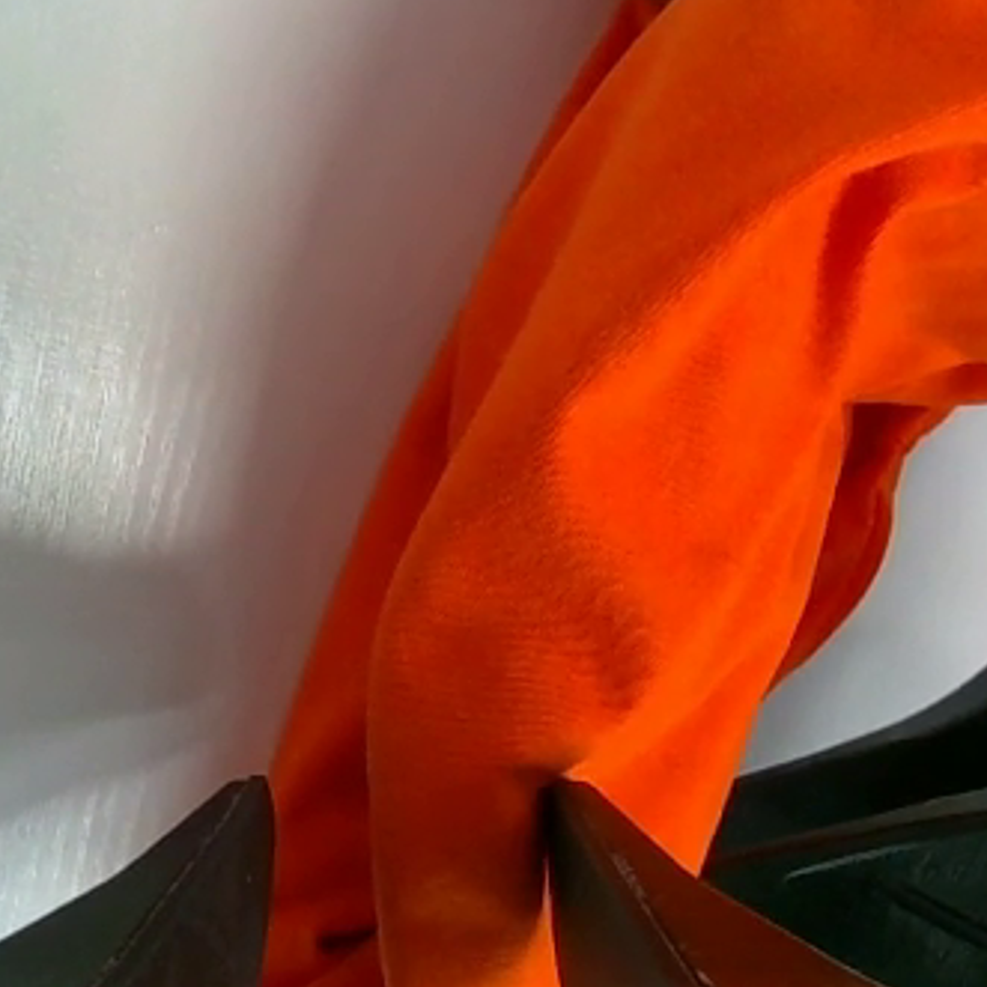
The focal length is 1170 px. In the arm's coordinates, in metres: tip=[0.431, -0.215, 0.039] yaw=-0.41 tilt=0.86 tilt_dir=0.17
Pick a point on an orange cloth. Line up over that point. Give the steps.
Orange cloth: at (893, 180)
Spot straight below the gripper: (404, 797)
Error right in the image: about 0.063 m
Error up in the image: about 0.071 m
Image right, in the arm's axes = (cos(yaw), sin(yaw)) = (cos(-0.41), sin(-0.41)) = (0.917, -0.399)
Image up, in the arm's axes = (-sin(yaw), cos(yaw)) = (0.399, 0.917)
Move = error right * image right + error up * image up = 0.063 * (0.917, -0.399) + 0.071 * (0.399, 0.917) = (0.086, 0.040) m
New position = tip + move = (0.431, -0.215) + (0.086, 0.040) = (0.517, -0.175) m
Distance to move = sqrt(0.086^2 + 0.040^2) = 0.095 m
Lined up to begin with (within 0.02 m)? 0.095 >= 0.02, so no
